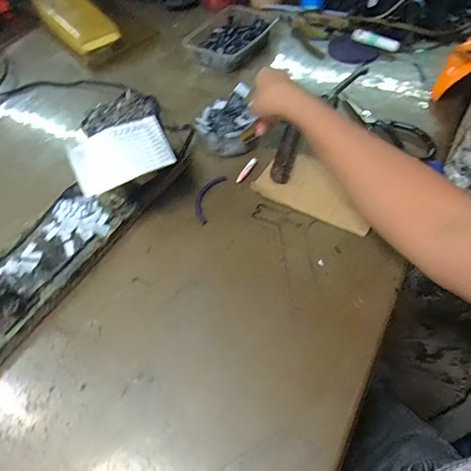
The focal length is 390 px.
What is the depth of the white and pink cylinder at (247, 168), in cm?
53.3
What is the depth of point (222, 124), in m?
0.55
